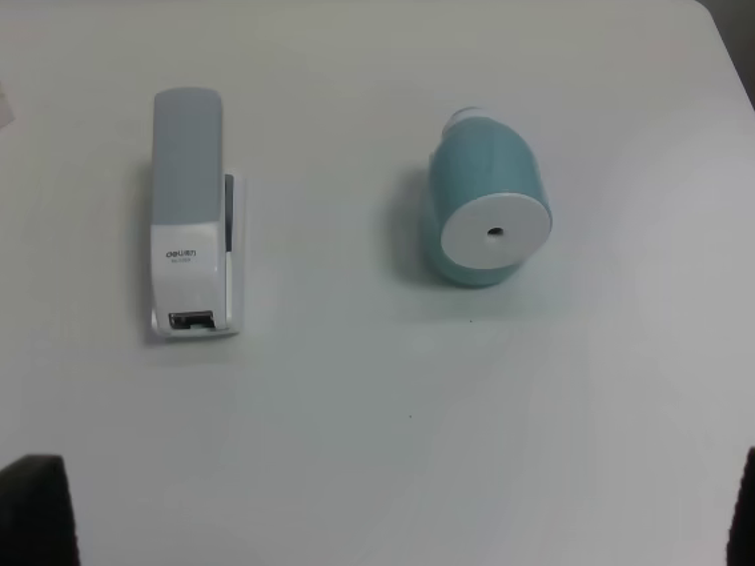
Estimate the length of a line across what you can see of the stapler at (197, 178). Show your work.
Physical size ≈ 14.0 cm
Opposite edges: (197, 88), (197, 336)
Size in the image = 336 - 88 = 248 px
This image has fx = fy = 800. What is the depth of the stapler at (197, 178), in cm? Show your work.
Depth = focal length · physical size / size in the image = 800 · 14.0 / 248 = 45.2 cm
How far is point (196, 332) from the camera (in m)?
0.437
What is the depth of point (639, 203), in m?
0.518
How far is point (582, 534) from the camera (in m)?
0.387
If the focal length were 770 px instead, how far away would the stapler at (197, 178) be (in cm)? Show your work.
Depth = focal length · physical size / size in the image = 770 · 14.0 / 248 = 43.5 cm
